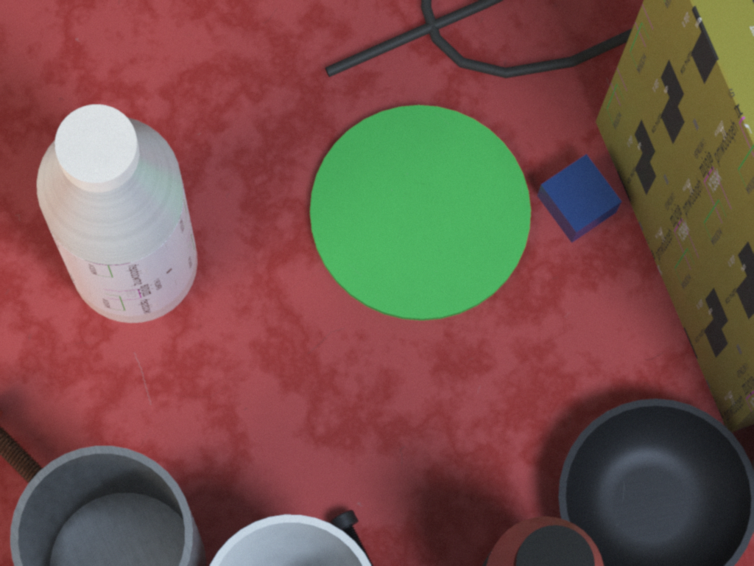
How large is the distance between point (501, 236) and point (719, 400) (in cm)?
12.0

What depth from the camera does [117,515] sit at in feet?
3.255

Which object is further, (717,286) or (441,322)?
(441,322)

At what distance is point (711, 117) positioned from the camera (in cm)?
85.6

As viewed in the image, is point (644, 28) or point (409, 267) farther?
point (409, 267)

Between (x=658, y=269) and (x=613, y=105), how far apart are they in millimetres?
80

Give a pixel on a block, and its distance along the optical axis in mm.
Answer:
(579, 198), 1014 mm

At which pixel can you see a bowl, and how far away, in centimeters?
(660,487), 100.1 centimeters

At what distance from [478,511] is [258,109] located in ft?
0.676

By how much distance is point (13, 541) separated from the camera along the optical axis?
0.881 m

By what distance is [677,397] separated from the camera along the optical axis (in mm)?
1014

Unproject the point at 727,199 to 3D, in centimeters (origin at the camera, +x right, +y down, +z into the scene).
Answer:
(13.3, -3.2, 87.6)

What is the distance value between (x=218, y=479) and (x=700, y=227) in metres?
0.238

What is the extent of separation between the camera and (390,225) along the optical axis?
1025 millimetres

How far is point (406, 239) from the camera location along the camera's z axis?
3.358 ft

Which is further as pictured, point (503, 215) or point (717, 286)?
point (503, 215)

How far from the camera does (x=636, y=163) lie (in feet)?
3.264

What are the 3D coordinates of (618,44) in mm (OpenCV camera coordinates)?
(110, -108, 1047)

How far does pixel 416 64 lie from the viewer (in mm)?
1047
